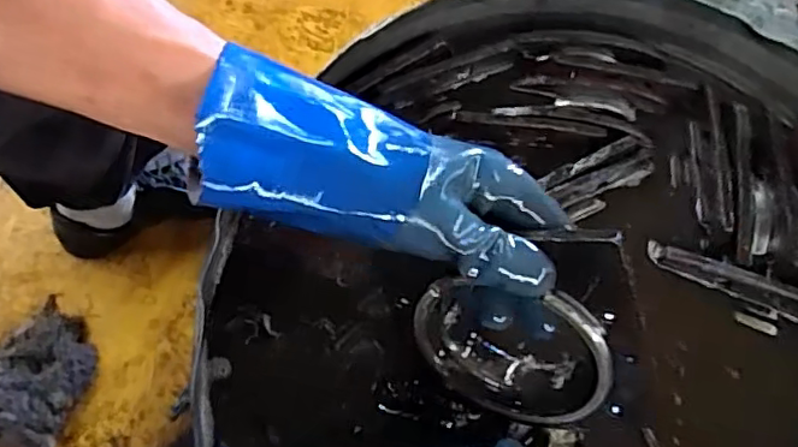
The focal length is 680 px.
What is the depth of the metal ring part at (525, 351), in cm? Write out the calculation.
Opposite edges: (414, 338), (614, 366)
Actual size ≈ 12.0 cm
Apparent size = √((614 - 414)² + (366 - 338)²) = 202 px
Distance = focal length × actual size / apparent size = 680 × 12.0 / 202 = 40.4 cm
